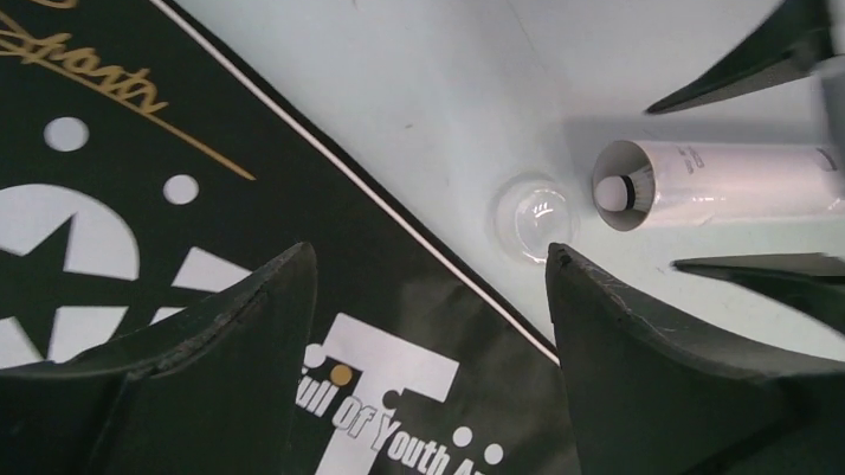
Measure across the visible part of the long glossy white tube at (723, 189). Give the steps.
Actual span ≈ 5.6 cm
Opposite edges: (723, 145), (723, 222)
Apparent span = 222 - 145 = 77 px
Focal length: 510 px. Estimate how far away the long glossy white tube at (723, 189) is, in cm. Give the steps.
Distance = focal length * actual span / apparent span = 510 * 5.6 / 77 = 37.1 cm
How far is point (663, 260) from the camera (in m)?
0.409
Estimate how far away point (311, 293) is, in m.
0.147
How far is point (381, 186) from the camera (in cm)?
31.3
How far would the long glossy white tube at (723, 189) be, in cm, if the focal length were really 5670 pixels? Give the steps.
Distance = focal length * actual span / apparent span = 5670 * 5.6 / 77 = 412.4 cm
